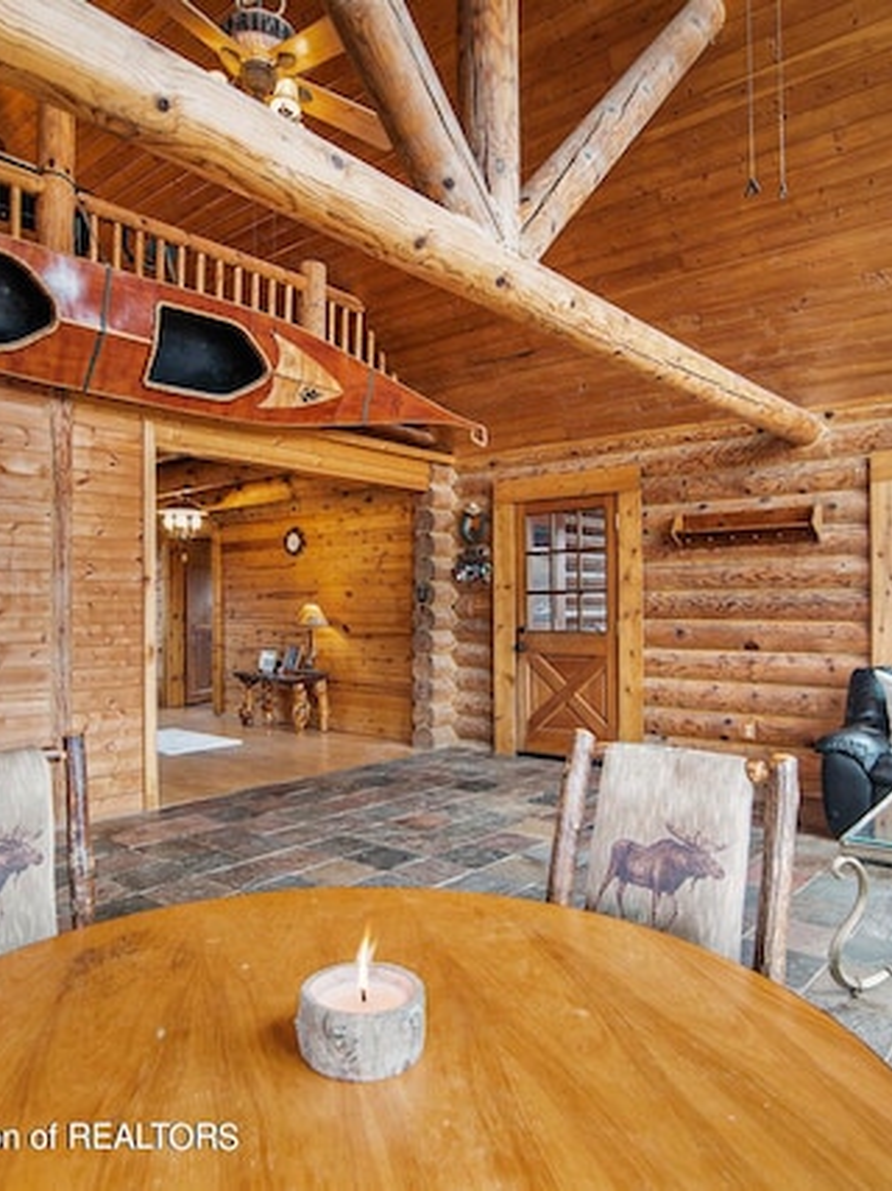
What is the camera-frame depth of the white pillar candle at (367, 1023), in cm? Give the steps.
Edge pixels: (293, 1023), (426, 1023)
True size across the view ≈ 14.6 cm
Apparent size = 426 - 293 = 133 px
Focal length ≈ 810 px
Distance from the camera = focal length × true size / apparent size = 810 × 14.6 / 133 = 88.9 cm
